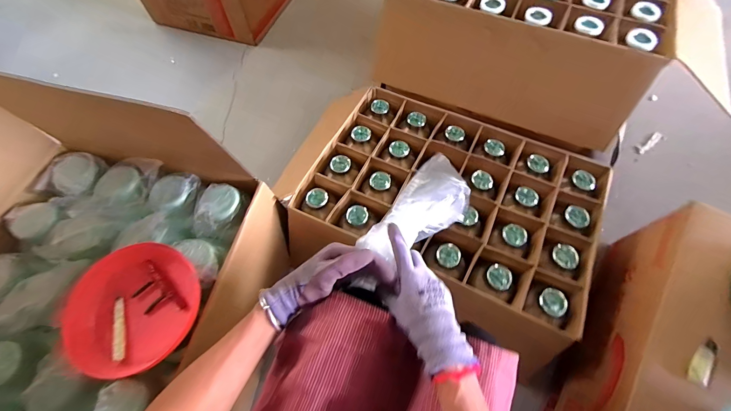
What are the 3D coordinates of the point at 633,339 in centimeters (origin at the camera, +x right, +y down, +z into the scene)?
(51.5, 25.7, 60.7)

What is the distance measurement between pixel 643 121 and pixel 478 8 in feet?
3.119

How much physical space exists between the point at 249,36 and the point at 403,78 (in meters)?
0.669

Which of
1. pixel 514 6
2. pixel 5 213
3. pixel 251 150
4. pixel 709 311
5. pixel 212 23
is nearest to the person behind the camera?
pixel 709 311

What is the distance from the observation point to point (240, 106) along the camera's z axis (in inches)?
42.65

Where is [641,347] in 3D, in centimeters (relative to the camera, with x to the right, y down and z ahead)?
(50.4, 26.0, 57.7)

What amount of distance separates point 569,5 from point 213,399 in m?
1.058

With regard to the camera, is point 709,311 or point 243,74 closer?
point 709,311

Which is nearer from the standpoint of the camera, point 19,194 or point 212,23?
point 19,194

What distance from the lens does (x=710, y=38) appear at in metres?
0.843

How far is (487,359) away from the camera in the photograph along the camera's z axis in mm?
366

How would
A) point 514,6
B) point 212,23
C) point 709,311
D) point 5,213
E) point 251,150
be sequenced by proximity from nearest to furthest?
point 709,311, point 5,213, point 514,6, point 251,150, point 212,23

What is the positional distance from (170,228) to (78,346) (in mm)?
244

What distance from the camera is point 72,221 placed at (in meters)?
0.645

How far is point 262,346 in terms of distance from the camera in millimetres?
387

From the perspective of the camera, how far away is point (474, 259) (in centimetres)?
70.8

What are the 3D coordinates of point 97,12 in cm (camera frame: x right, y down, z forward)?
(-102.2, -73.8, 120.4)

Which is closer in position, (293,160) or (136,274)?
(136,274)

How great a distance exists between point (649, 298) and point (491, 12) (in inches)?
28.37

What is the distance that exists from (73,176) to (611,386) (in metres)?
1.150

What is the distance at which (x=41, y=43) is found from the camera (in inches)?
42.83

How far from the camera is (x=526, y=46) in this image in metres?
0.763

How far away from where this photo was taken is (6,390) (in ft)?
1.733
